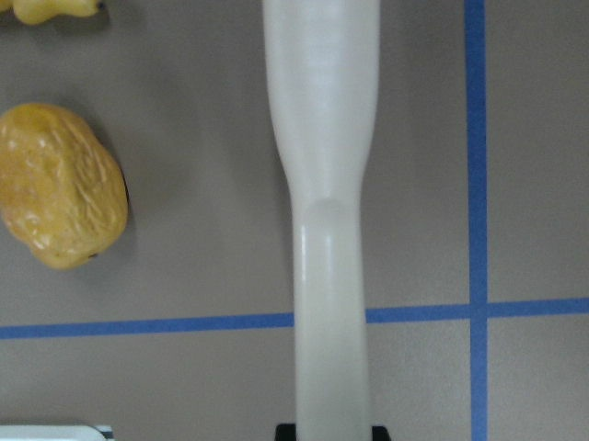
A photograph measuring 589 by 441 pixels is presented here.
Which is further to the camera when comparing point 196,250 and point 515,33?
point 196,250

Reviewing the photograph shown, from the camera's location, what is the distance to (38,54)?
0.831ft

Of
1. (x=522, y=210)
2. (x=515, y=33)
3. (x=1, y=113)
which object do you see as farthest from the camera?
(x=1, y=113)

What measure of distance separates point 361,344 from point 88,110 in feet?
0.72

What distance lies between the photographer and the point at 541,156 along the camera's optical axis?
0.760ft

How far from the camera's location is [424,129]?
23.6cm

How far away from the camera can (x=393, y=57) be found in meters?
0.23

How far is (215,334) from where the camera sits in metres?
0.28

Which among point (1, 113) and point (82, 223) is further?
point (1, 113)

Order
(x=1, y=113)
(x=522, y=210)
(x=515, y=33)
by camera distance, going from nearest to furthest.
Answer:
(x=515, y=33), (x=522, y=210), (x=1, y=113)

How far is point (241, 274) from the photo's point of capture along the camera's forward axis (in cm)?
27.2

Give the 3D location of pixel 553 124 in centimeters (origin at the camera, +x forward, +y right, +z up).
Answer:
(22.7, 13.8, 5.1)

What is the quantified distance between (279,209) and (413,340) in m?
0.12

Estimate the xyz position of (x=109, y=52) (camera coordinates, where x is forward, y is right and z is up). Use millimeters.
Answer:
(248, -108, 97)

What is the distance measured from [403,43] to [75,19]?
187 millimetres

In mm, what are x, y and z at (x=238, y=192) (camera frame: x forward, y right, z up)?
(259, -35, 16)

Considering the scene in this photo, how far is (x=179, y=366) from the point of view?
29.4cm

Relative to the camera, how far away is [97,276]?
0.28 meters

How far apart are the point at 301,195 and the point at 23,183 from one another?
0.17 metres

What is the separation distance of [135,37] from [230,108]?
0.07m

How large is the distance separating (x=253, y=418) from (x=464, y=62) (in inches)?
10.32

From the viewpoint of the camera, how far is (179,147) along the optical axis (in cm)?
25.6

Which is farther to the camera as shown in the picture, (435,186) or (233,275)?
(233,275)
